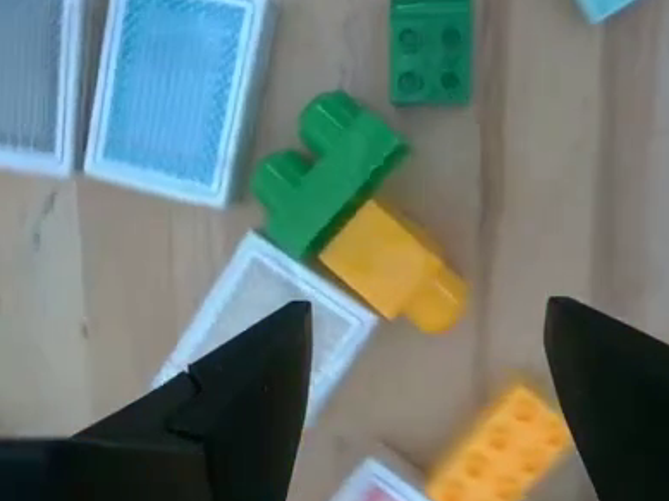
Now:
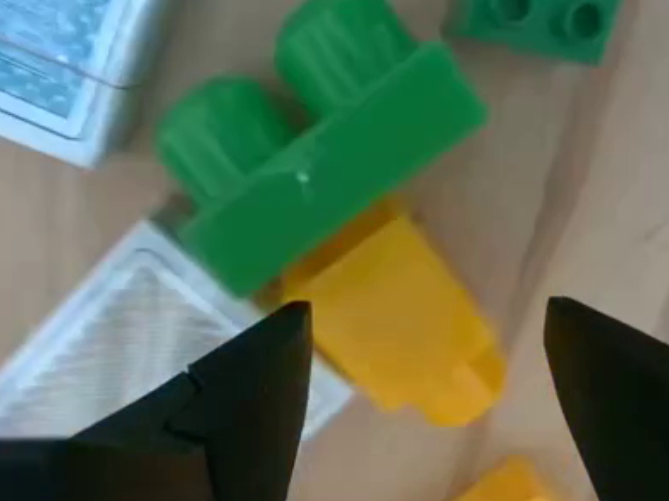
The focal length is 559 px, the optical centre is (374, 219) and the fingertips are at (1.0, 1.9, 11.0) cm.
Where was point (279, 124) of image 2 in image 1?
[305, 167]
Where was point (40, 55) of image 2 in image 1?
[196, 158]
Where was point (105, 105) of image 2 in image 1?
[226, 175]
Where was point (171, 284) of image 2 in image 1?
[267, 264]
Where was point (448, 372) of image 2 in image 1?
[424, 290]
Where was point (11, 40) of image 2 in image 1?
[183, 153]
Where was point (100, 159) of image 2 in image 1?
[227, 202]
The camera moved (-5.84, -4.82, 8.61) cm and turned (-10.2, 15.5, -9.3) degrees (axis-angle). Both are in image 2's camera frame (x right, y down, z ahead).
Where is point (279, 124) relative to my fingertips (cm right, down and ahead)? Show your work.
Same point in image 1: (305, 167)
Lens distortion: small
Corrected for the turn = (305, 167) rotated by (10.2, -15.5, 9.3) degrees = (156, 31)
Parallax in x = 156 - 279 = -123 px
Pixels from centre = 156 - 374 = -218 px
Depth = (focal length · move right - pixels from centre · move ahead) / parallax = (559 · (-5.84) - (-218) · 8.61) / (-123) = (-3264.56 - (-1876.98)) / (-123) = -1387.58 / (-123) = 11.3 cm
Right of the camera = (x - centre x) · depth / focal length = (279 - 374) · 11.3 / 559 = -1.9 cm
Down from the camera = (y - centre y) · depth / focal length = (124 - 219) · 11.3 / 559 = -1.9 cm
From the fingertips = (right, down, depth) - fingertips = (-1.9, -1.9, 11.3) - (1.0, 1.9, 11.0) = (-2.9, -3.8, 0.3) cm
Would the fingertips close on that exact spot? no
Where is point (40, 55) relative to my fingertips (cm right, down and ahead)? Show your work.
Same point in image 1: (196, 158)
Lens distortion: small
Corrected for the turn = (196, 158) rotated by (10.2, -15.5, 9.3) degrees = (20, -10)
Parallax in y = -10 - 55 = -65 px
Pixels from centre = -10 - 219 = -229 px
Depth = (focal length · move down - pixels from centre · move ahead) / parallax = (559 · (-4.82) - (-229) · 8.61) / (-65) = (-2694.38 - (-1971.69)) / (-65) = -722.69 / (-65) = 11.1 cm
Right of the camera = (x - centre x) · depth / focal length = (40 - 374) · 11.1 / 559 = -6.6 cm
Down from the camera = (y - centre y) · depth / focal length = (55 - 219) · 11.1 / 559 = -3.3 cm
From the fingertips = (right, down, depth) - fingertips = (-6.6, -3.3, 11.1) - (1.0, 1.9, 11.0) = (-7.6, -5.2, 0.1) cm
Would the fingertips close on that exact spot? no
